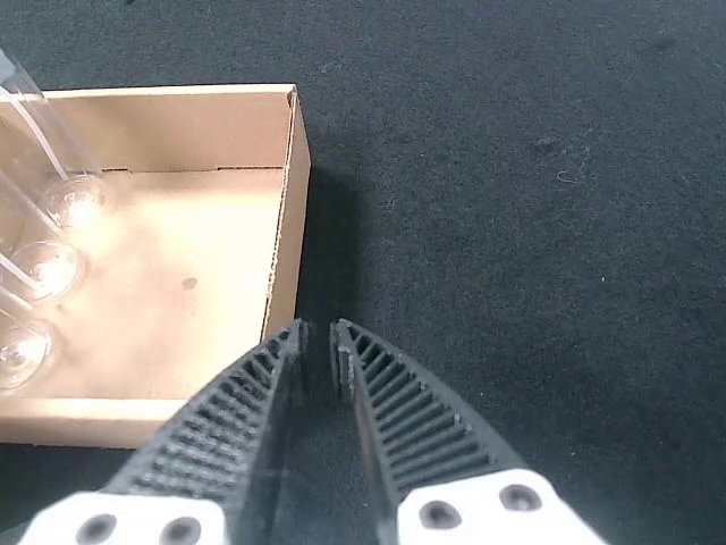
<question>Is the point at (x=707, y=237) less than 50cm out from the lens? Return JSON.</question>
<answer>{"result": true}</answer>
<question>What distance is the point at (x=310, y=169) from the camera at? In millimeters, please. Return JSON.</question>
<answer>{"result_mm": 268}</answer>
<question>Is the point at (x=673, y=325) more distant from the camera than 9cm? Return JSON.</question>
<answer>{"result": true}</answer>
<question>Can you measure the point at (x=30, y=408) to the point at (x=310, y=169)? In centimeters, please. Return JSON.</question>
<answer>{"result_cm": 16.1}</answer>
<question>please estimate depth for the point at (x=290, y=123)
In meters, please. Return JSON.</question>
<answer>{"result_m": 0.222}</answer>
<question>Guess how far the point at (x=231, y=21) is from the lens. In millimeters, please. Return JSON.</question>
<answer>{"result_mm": 343}</answer>
